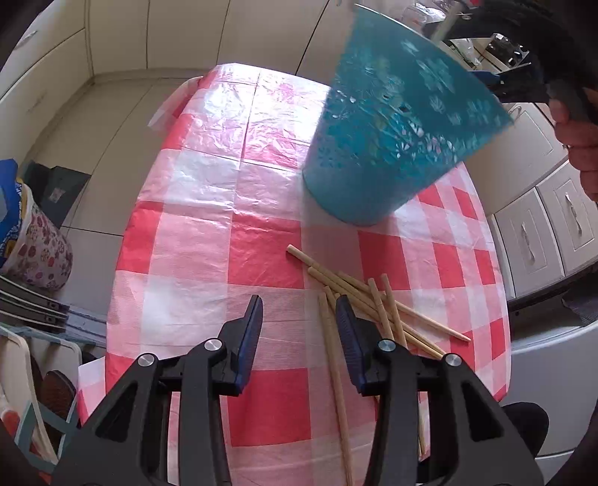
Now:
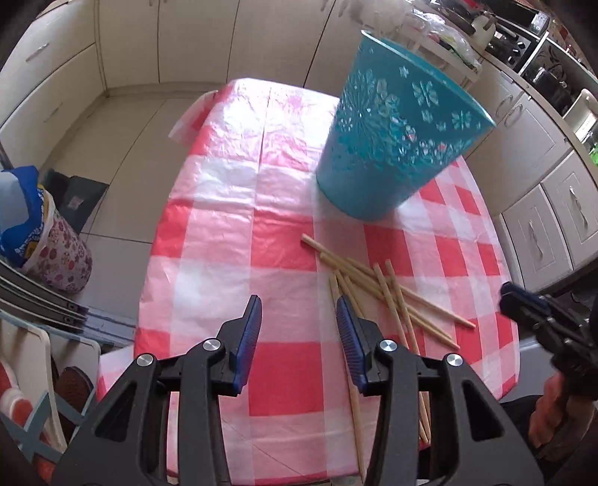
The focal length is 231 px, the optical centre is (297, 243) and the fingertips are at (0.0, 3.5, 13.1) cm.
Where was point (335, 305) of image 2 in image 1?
[324, 327]
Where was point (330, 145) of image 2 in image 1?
[319, 138]
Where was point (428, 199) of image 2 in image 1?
[426, 202]
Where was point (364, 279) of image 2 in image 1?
[357, 296]
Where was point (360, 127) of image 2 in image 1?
[354, 117]
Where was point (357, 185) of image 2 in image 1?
[350, 186]
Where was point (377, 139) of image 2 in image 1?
[375, 132]
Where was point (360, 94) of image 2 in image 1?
[355, 78]
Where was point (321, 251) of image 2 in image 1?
[309, 264]
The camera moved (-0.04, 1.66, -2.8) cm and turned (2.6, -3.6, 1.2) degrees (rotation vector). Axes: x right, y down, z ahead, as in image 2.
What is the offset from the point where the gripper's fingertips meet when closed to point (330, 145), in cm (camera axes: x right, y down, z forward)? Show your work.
In image 1: (319, 138)
Lens distortion: small
With the camera's turn undone = (319, 138) rotated by (-2.6, 3.6, -1.2) degrees = (331, 149)
Parallax in y = 149 - 145 = 4 px, too small to triangulate
Depth by eye: about 19.9 cm
Right of the camera: about 3.1 cm
Down from the camera: about -9.0 cm
From the fingertips = (right, down, depth) - fingertips = (3.1, -9.0, 19.9) - (0.0, 3.5, 13.1) = (3.1, -12.5, 6.8) cm
Would closing now pinch that exact spot? no
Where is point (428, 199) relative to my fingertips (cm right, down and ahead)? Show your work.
In image 1: (426, 202)
Lens distortion: too large to triangulate
Depth by eye: about 28.9 cm
Right of the camera: about 18.8 cm
Down from the camera: about -6.3 cm
From the fingertips = (right, down, depth) - fingertips = (18.8, -6.3, 28.9) - (0.0, 3.5, 13.1) = (18.8, -9.8, 15.8) cm
Would closing now pinch that exact spot? no
